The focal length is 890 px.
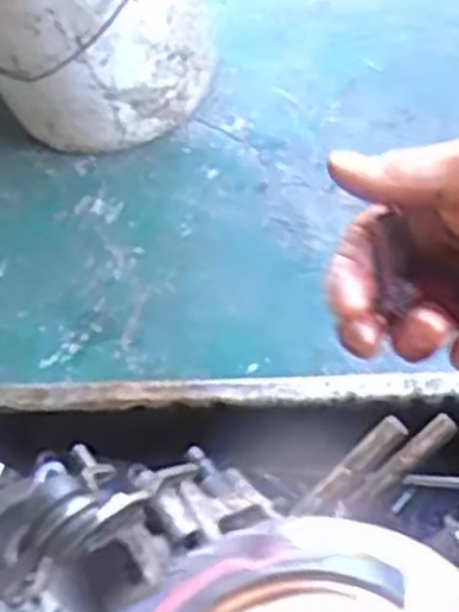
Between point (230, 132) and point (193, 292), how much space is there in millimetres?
208

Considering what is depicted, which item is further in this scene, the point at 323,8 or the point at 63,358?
the point at 323,8

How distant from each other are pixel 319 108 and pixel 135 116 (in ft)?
0.662

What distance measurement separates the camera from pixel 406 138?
97.8cm

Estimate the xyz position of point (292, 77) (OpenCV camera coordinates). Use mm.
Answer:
(73, -269, 1025)

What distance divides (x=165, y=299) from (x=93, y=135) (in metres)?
0.214

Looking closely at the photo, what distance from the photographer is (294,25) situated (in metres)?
1.045

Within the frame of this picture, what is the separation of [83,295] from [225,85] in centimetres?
30.0

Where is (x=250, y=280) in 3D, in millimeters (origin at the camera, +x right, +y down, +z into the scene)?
(23, -27, 902)

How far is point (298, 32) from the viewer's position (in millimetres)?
1040

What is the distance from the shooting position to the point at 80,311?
2.984 ft

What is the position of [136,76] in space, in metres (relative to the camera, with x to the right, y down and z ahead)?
(-0.096, -0.240, 0.922)

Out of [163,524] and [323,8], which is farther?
[323,8]

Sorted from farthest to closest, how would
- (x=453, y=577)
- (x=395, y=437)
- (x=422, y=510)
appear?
(x=422, y=510), (x=395, y=437), (x=453, y=577)

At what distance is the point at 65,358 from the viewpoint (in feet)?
2.879

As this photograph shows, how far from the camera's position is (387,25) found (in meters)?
1.014

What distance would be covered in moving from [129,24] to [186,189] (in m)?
0.186

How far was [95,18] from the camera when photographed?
2.761 ft

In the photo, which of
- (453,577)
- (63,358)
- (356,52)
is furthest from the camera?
(356,52)

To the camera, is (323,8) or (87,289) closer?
(87,289)

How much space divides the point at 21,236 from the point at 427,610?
0.789 m

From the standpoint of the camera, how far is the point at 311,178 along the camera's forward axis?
3.096ft

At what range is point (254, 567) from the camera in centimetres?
27.3
